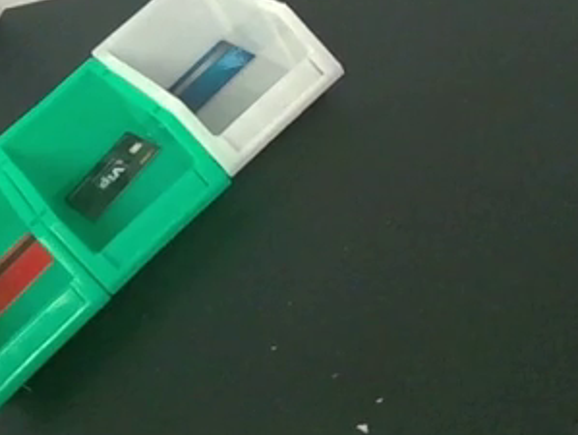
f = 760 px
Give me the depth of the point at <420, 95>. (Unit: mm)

About 570 millimetres

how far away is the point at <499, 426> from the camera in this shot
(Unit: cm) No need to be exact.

About 42 centimetres

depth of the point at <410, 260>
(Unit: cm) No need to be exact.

About 49 centimetres

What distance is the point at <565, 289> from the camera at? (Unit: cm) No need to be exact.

About 44 centimetres

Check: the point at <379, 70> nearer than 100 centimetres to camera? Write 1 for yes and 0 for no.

1

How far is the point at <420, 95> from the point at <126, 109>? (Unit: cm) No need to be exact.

About 26 centimetres

